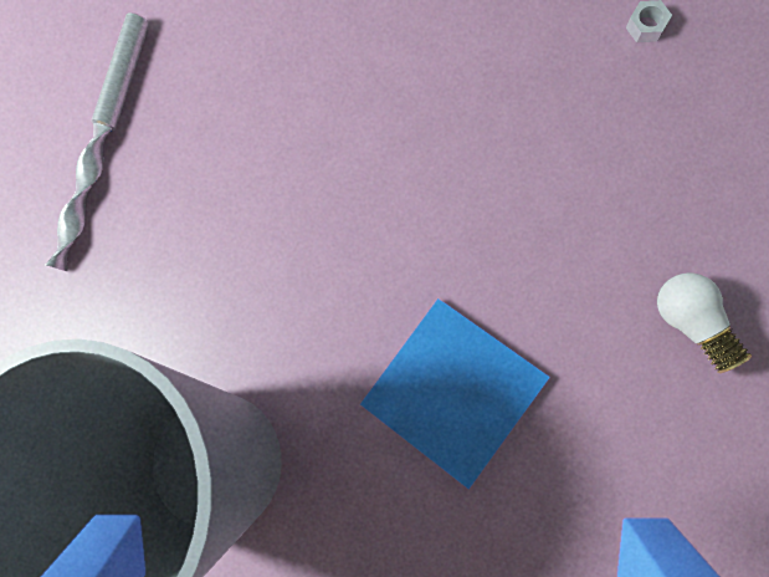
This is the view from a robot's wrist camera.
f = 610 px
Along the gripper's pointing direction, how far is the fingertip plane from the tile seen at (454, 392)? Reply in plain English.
Along where the gripper points, the separation between its tips and the tile seen at (454, 392) is 11.6 cm.
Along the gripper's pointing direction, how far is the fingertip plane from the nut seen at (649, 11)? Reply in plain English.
Along where the gripper points, the separation between its tips and the nut seen at (649, 11) is 16.5 cm.
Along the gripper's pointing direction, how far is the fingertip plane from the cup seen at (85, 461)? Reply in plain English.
Along where the gripper points, the separation between its tips and the cup seen at (85, 461) is 8.8 cm.
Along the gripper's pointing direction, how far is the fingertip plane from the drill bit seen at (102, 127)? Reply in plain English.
Along where the gripper points, the separation between its tips and the drill bit seen at (102, 127) is 17.4 cm.
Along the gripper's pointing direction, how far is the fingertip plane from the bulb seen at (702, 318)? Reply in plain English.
Along where the gripper points, the separation between its tips and the bulb seen at (702, 318) is 10.4 cm.
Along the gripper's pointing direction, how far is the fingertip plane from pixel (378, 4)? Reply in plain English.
Along where the gripper points, the separation between its tips and pixel (378, 4) is 18.7 cm.
